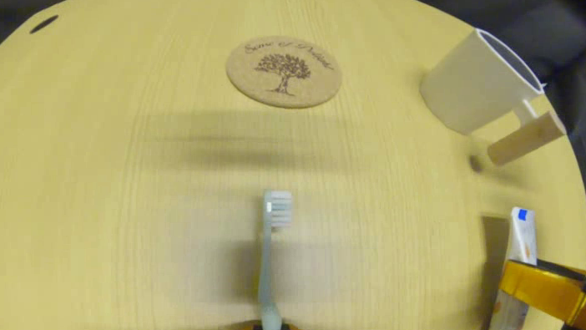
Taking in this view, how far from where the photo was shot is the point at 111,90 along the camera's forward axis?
172mm

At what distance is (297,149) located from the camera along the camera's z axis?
176 mm

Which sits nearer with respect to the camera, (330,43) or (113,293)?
(113,293)

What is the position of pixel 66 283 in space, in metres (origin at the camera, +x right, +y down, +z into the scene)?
(-0.147, 0.077, 0.109)

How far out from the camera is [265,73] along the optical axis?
20.1cm

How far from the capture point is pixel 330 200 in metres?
0.17

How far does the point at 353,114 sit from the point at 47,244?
0.808 feet

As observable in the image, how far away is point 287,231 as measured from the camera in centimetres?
15.3

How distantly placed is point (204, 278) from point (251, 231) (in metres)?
0.04

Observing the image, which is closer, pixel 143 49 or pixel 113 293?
pixel 113 293

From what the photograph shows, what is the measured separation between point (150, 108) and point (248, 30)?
12.4 centimetres

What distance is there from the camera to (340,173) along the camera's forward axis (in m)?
0.18

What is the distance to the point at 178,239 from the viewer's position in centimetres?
13.8

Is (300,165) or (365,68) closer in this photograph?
(300,165)

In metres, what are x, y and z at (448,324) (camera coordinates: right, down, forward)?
(0.129, 0.130, 0.148)

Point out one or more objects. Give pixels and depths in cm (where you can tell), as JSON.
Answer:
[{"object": "wooden desktop", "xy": [71, 206], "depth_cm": 13.1}, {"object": "cup", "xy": [476, 89], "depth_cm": 17.4}, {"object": "round cork coaster", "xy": [285, 71]}, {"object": "toothpaste", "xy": [510, 307]}, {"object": "pale toothbrush", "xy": [266, 276]}]

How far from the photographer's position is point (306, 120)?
18.8 centimetres

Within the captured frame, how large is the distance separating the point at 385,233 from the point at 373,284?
3.9cm
